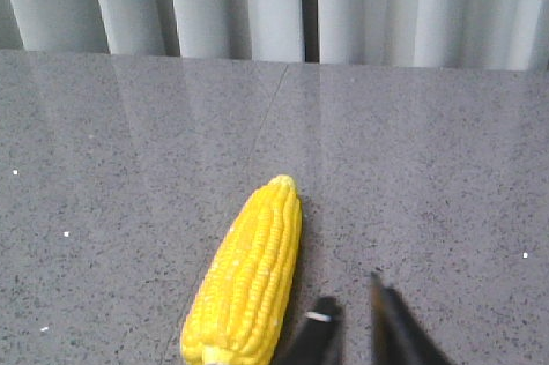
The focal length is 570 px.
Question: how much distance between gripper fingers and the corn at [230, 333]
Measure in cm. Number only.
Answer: 19.5

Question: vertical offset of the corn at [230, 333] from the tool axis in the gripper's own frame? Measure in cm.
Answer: down by 10.6

